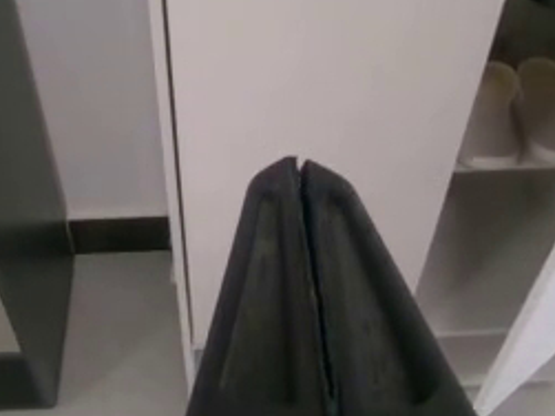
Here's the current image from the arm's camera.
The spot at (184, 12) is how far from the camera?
About 505 millimeters
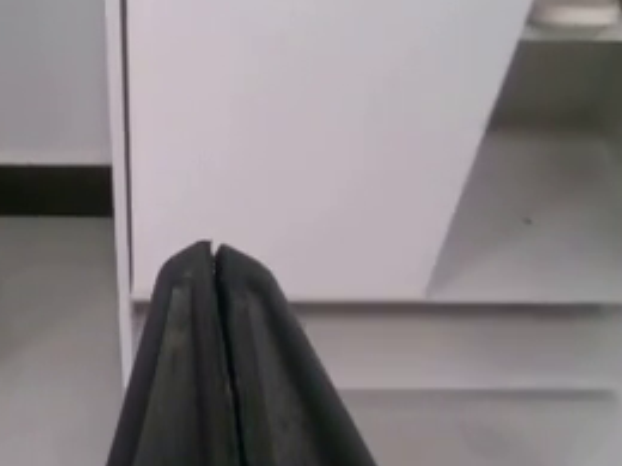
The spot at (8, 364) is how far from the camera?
About 735 millimeters
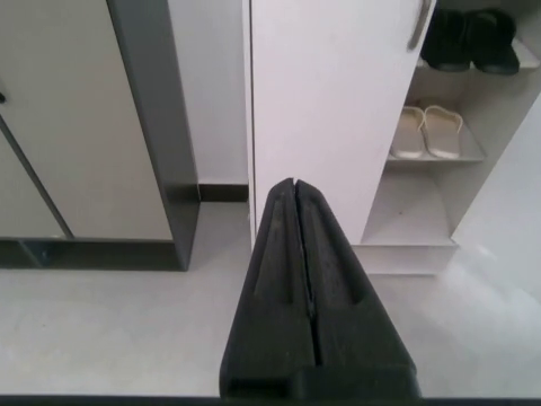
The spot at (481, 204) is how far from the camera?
About 761 millimeters
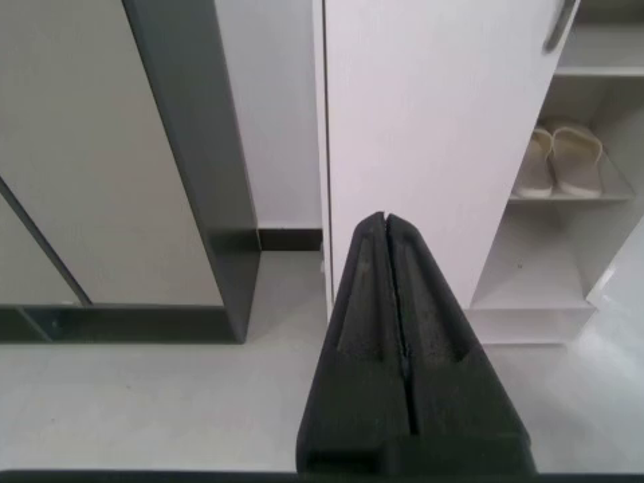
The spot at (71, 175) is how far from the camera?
About 584 millimeters
